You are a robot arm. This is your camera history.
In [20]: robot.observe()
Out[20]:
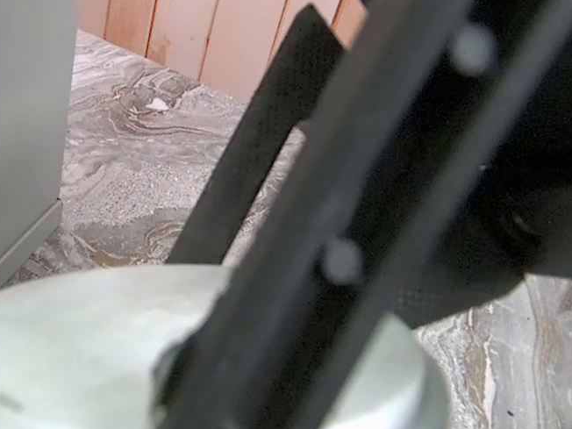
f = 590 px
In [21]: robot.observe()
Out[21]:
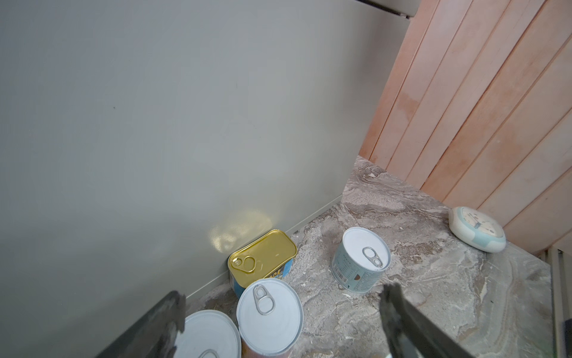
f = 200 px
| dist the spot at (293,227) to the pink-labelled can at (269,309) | 16 cm |
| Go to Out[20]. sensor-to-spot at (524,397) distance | 40 cm |
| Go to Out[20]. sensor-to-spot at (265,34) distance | 62 cm |
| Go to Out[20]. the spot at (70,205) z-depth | 38 cm |
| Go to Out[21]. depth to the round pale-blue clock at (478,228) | 42 cm |
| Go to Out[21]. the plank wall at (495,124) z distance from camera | 49 cm |
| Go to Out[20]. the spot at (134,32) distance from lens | 65 cm |
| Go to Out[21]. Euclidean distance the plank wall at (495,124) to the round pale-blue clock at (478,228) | 26 cm |
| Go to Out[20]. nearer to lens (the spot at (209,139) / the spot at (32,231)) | the spot at (32,231) |
